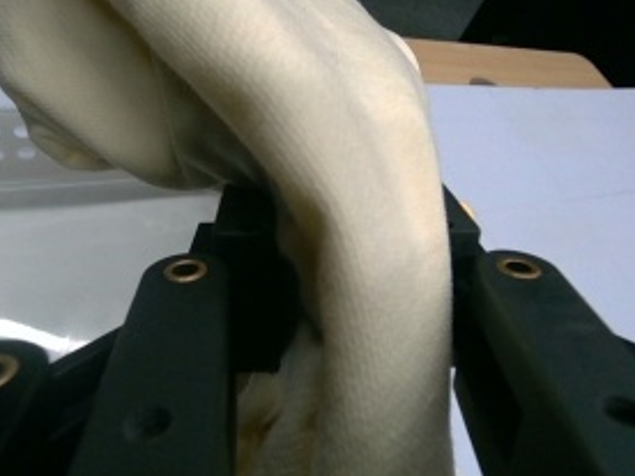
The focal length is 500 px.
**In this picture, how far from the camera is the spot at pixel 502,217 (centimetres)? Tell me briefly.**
42 cm or so.

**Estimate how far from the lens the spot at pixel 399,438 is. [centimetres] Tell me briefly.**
7 cm from the camera.

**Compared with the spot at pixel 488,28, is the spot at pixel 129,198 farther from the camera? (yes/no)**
No.

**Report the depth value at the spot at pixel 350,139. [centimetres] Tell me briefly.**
Looks like 8 cm.

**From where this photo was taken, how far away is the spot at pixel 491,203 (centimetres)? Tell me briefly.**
42 cm, roughly.

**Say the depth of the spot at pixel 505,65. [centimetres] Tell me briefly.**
61 cm, roughly.

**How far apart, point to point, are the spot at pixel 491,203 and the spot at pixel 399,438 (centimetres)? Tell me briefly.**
Somewhere around 38 cm.

